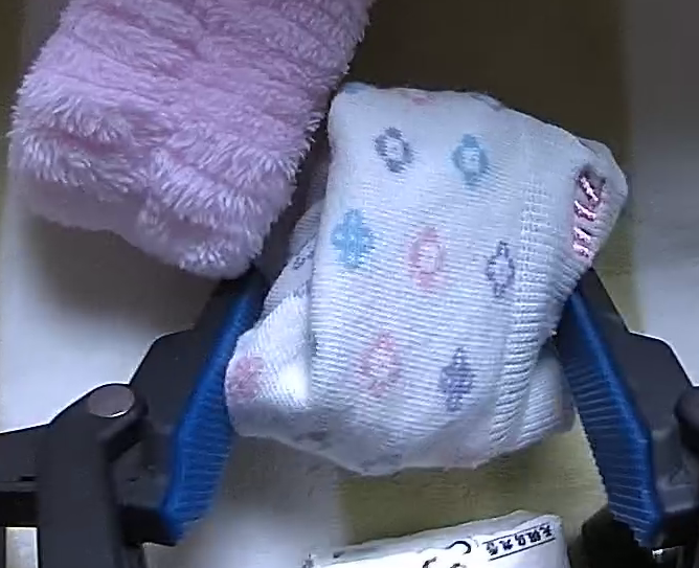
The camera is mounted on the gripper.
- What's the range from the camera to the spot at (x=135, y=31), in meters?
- Depth: 0.101 meters.
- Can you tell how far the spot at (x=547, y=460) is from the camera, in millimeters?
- Roughly 129 millimeters from the viewpoint.
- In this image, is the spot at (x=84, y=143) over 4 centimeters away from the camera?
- Yep.
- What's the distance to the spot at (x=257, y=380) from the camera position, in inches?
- Looks like 3.9 inches.
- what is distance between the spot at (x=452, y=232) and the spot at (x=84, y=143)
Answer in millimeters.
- 63 millimeters
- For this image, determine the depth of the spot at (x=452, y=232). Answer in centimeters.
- Estimated at 10.3 centimeters.
